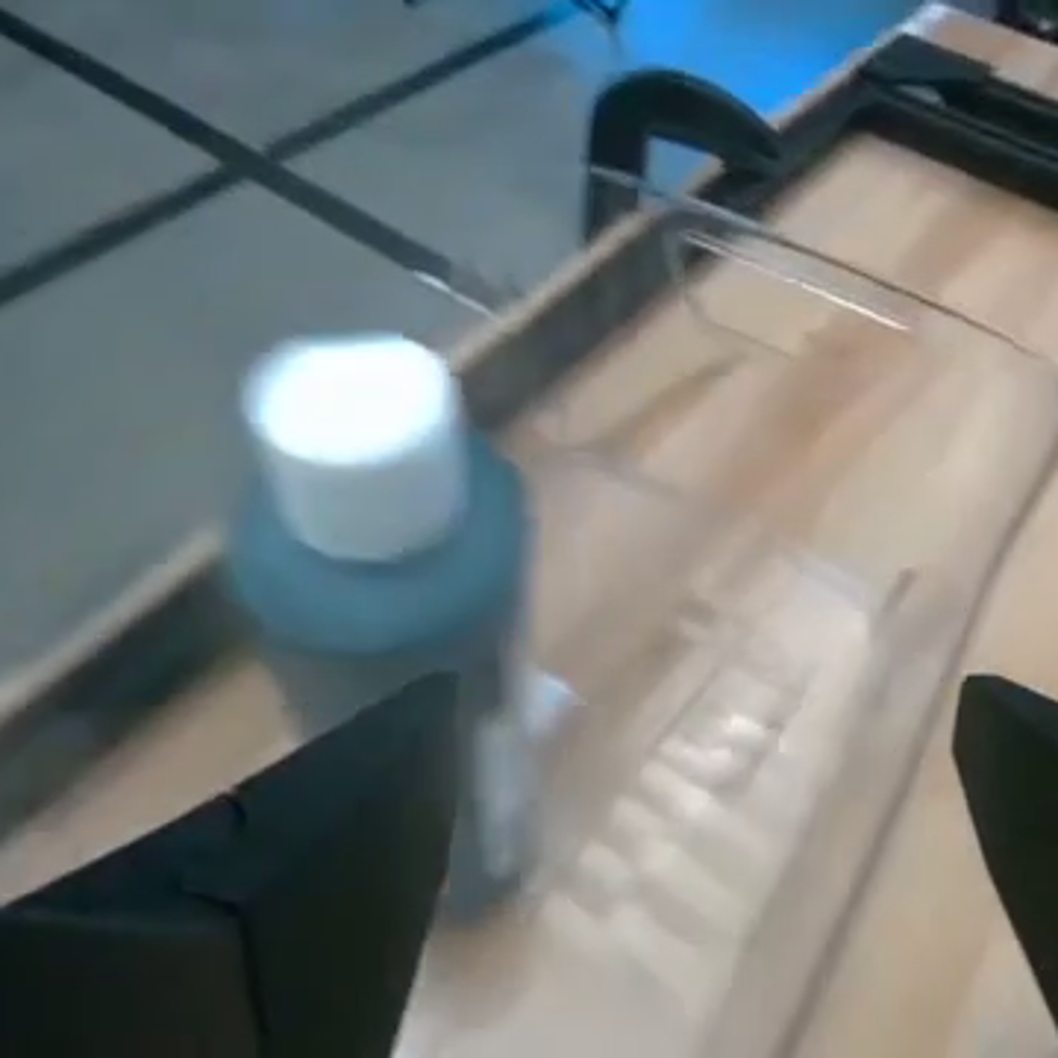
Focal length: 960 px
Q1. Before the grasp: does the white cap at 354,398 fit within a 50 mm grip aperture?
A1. yes

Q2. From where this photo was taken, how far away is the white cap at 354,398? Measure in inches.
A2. 5.3 in

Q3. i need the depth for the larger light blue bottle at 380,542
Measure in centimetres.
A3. 14.2 cm

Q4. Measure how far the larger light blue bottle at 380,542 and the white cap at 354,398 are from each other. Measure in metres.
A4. 0.022 m

